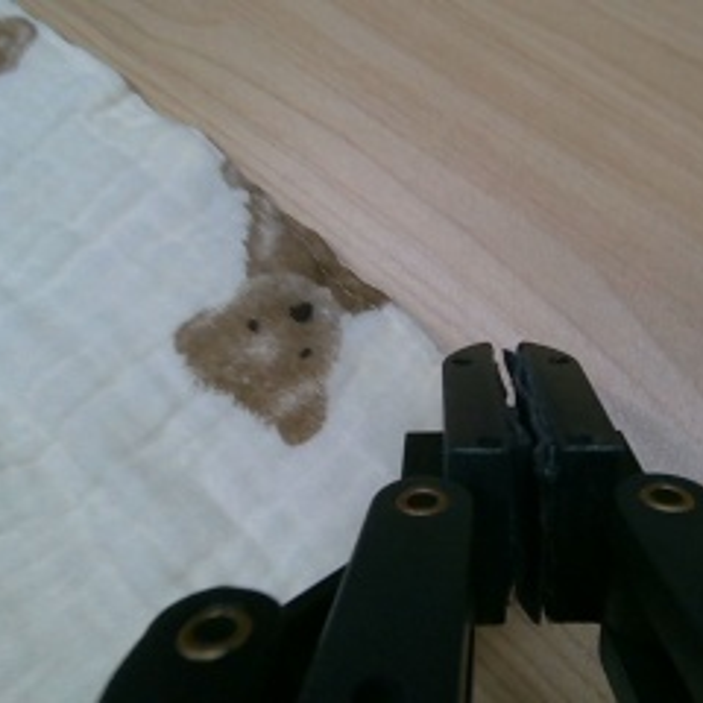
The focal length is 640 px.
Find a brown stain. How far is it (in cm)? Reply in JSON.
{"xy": [259, 344], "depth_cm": 13.4}
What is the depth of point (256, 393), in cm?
12.9
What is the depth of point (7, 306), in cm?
14.2
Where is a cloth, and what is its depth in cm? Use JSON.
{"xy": [101, 461], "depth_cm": 12.5}
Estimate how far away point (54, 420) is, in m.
0.129
